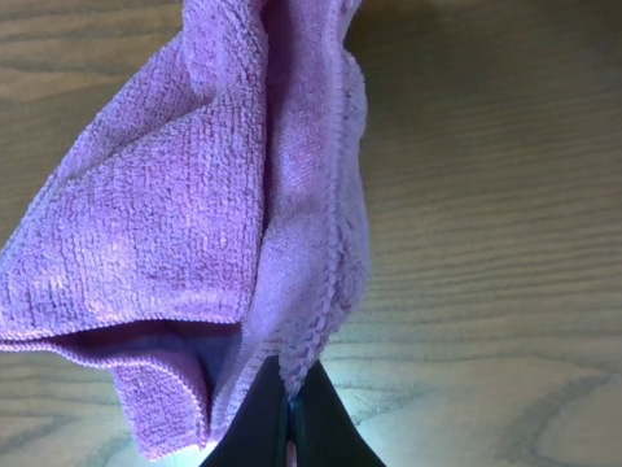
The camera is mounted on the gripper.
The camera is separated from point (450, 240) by 20.6 cm.
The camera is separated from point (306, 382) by 7.9 cm.
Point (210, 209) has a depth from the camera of 16.5 cm.
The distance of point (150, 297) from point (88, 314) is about 2.8 cm.
